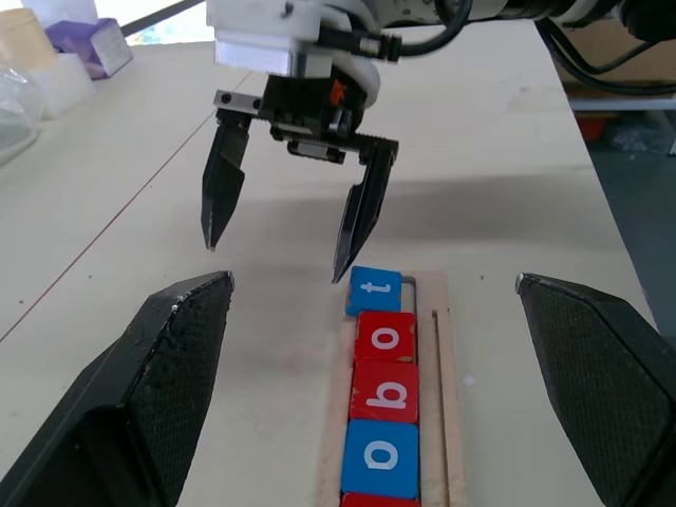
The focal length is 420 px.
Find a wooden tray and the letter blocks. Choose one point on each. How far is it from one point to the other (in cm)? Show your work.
Wooden tray: pixel (447, 349), depth ≈ 21.5 cm
Letter blocks: pixel (385, 375), depth ≈ 20.5 cm
Gap across the image ≈ 3.5 cm
Depth gap = 21.5 - 20.5 = 1.0 cm
Total distance = √(gap across the image² + depth gap²) = √(3.5² + 1.0²) = 3.6 cm
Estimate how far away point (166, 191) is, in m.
0.351
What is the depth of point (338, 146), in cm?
22.8
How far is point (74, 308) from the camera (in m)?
0.262
